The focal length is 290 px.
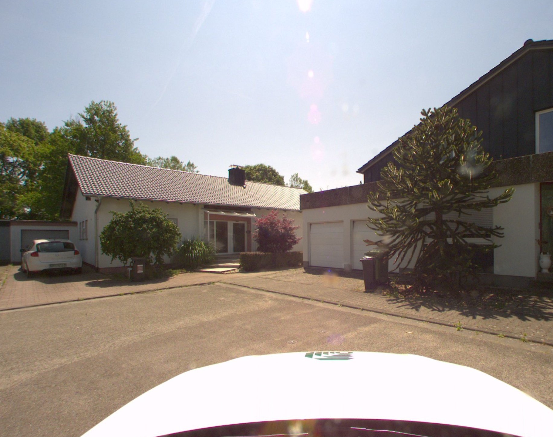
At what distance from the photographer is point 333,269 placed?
12827mm

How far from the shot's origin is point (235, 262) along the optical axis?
1627cm

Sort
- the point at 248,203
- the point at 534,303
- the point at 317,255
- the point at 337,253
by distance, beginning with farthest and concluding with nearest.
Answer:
1. the point at 248,203
2. the point at 317,255
3. the point at 337,253
4. the point at 534,303

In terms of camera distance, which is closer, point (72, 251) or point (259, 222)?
point (72, 251)

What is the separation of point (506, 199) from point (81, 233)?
2356 cm

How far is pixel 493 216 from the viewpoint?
305 inches

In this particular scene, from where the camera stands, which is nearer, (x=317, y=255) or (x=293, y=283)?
(x=293, y=283)

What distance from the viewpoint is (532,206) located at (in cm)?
701

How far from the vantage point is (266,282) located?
10592 mm

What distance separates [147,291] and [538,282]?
11505 mm

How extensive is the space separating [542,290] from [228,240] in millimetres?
15998

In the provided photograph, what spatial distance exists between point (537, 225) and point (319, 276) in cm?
716

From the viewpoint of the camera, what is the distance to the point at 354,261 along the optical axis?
476 inches

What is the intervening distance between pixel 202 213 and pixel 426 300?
13.8 meters

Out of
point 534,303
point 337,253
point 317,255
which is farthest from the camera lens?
point 317,255

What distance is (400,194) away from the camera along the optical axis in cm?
829

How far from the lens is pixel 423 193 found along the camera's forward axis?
26.4 ft

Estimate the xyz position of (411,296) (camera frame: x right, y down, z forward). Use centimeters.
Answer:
(340, 194, 684)

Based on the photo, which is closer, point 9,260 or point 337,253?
point 337,253

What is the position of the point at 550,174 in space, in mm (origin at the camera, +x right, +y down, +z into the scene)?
(7061, -1170, 6657)

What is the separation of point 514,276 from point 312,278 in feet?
21.1

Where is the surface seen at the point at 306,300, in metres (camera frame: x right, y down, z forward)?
(0.79, 2.06, 7.36)

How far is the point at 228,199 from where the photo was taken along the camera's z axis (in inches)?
758
